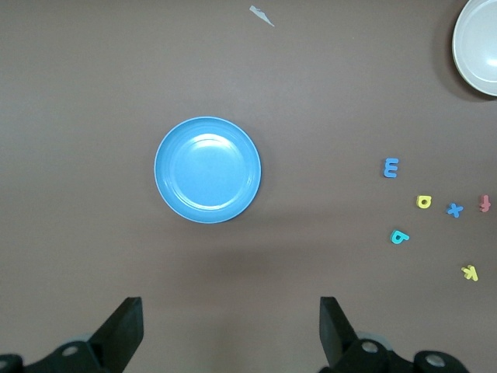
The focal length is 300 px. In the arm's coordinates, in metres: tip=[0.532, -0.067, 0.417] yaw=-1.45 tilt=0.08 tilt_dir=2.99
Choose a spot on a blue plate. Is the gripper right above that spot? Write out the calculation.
Blue plate: at (207, 162)
Where the gripper would land: (250, 186)
Offset right in the image ≈ -0.080 m
Offset up in the image ≈ 0.045 m
Image right, in the arm's axes = (cos(yaw), sin(yaw)) = (cos(-1.45), sin(-1.45)) = (0.121, -0.993)
Image up, in the arm's axes = (-sin(yaw), cos(yaw)) = (0.993, 0.121)
Move = offset right × image right + offset up × image up = -0.080 × (0.121, -0.993) + 0.045 × (0.993, 0.121) = (0.035, 0.085) m
Goal = tip + move = (0.532, -0.067) + (0.035, 0.085) = (0.567, 0.018) m
Distance to move = √(0.035² + 0.085²) = 0.092 m
Lined up (within 0.02 m)? 0.092 ≥ 0.02, so no
